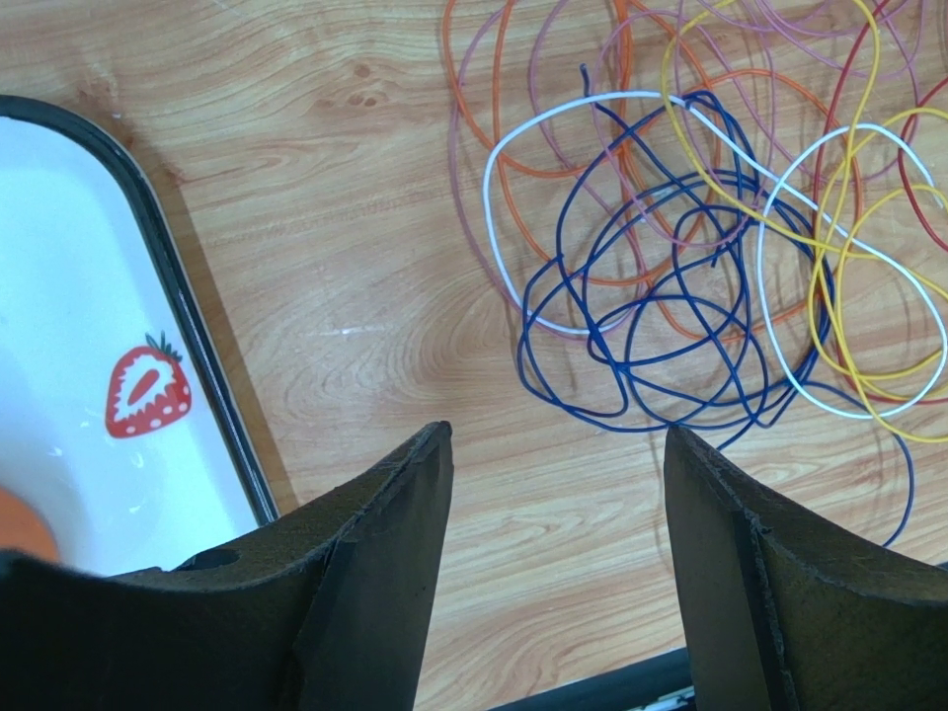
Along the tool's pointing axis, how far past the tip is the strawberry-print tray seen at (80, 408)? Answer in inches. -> Roughly 2.2 inches ahead of the tips.
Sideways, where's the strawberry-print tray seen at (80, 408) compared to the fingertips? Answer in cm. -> From here, 18.1 centimeters left.
